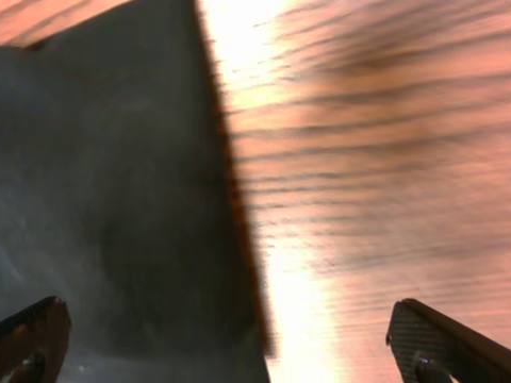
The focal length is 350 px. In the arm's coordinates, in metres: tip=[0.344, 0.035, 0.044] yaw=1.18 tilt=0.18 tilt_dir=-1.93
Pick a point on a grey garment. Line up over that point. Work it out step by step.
Grey garment: pixel (60, 201)
Where the gripper would land: (253, 221)
Error right in the image ~ -0.085 m
Error up in the image ~ 0.003 m
Image right, in the arm's axes = (cos(yaw), sin(yaw)) = (cos(1.18), sin(1.18)) = (0.381, 0.925)
Image up, in the arm's axes = (-sin(yaw), cos(yaw)) = (-0.925, 0.381)
Move = error right * image right + error up * image up = -0.085 * (0.381, 0.925) + 0.003 * (-0.925, 0.381) = (-0.035, -0.077) m
New position = tip + move = (0.344, 0.035) + (-0.035, -0.077) = (0.309, -0.042) m
Length of the move = sqrt((-0.035)**2 + (-0.077)**2) = 0.085 m
Lined up before moving (within 0.02 m)? 0.085 >= 0.02, so no
